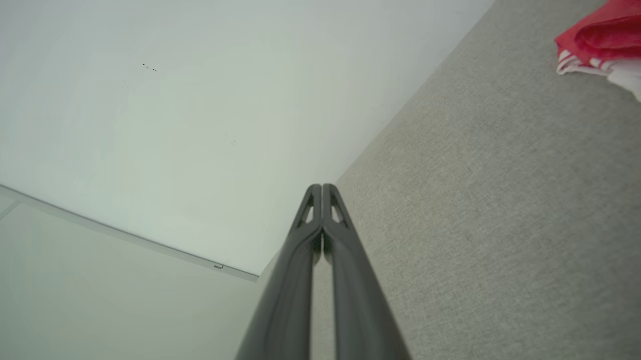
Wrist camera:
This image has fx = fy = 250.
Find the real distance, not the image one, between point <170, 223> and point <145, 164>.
277 mm.
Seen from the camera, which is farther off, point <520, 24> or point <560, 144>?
Point <520, 24>.
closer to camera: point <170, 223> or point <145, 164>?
Point <145, 164>.
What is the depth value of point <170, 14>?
526 mm.
